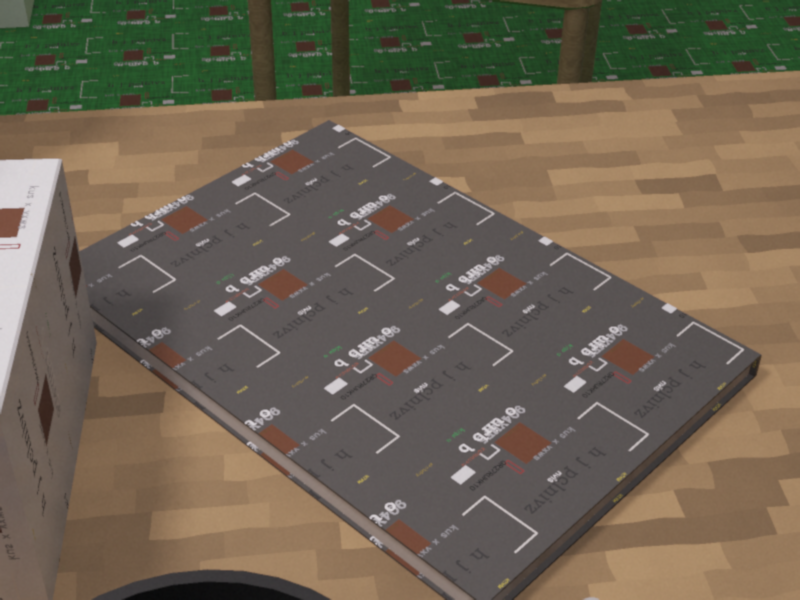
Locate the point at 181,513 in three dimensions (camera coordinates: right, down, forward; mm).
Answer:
(-67, 65, 391)

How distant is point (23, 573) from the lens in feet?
1.150

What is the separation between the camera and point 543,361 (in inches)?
16.90

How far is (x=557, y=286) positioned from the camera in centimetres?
46.0

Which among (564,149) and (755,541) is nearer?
(755,541)

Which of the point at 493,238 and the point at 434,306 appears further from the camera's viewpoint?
the point at 493,238

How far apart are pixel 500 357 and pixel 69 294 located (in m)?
0.143

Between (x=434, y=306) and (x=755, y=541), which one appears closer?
(x=755, y=541)

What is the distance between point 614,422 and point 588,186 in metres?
0.148

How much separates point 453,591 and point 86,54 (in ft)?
6.564

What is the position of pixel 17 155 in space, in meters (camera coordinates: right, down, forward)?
(-0.162, -0.061, 0.540)

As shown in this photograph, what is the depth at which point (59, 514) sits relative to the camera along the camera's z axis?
37.7 cm

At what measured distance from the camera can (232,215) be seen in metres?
0.491

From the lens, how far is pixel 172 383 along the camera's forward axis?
0.433 meters

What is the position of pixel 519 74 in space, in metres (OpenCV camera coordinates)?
(0.205, -0.386, 2.181)

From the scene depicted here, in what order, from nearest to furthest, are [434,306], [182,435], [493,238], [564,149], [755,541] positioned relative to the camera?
[755,541]
[182,435]
[434,306]
[493,238]
[564,149]

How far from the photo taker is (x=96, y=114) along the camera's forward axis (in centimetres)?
56.5

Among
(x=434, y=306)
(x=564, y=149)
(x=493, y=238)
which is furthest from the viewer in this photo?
(x=564, y=149)

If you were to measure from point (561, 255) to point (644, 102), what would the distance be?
0.138m

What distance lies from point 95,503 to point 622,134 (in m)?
0.287

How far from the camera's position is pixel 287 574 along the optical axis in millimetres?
373

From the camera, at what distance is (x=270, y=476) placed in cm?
40.3

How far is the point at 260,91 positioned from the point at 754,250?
117.5cm
